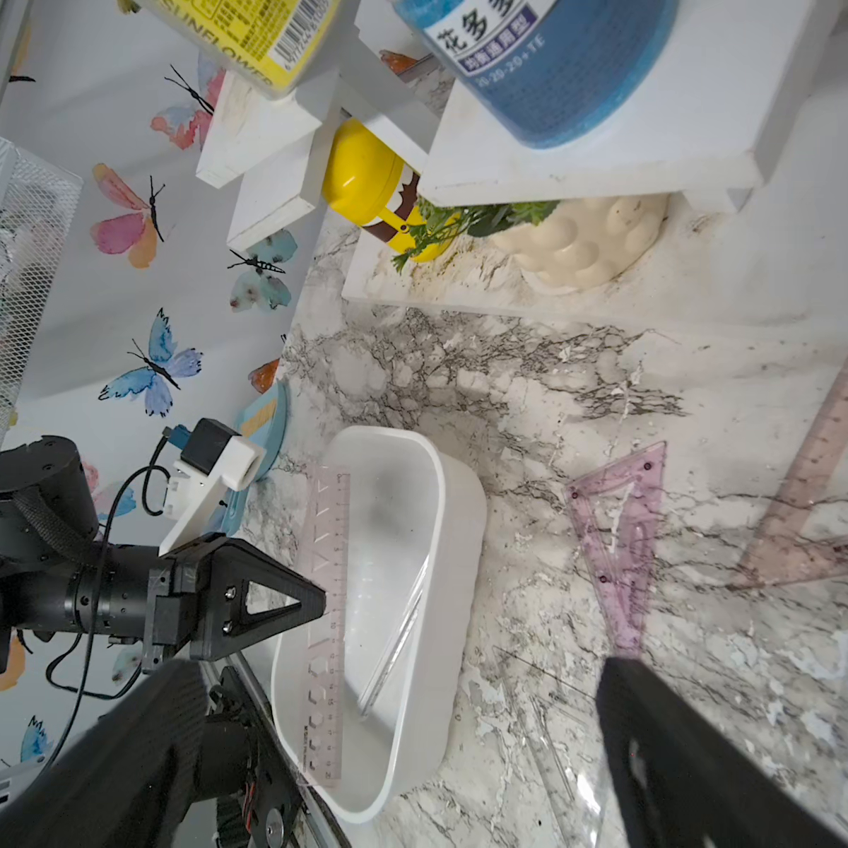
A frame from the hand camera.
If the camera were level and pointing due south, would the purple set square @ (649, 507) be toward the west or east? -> west
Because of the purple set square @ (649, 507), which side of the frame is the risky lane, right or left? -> right
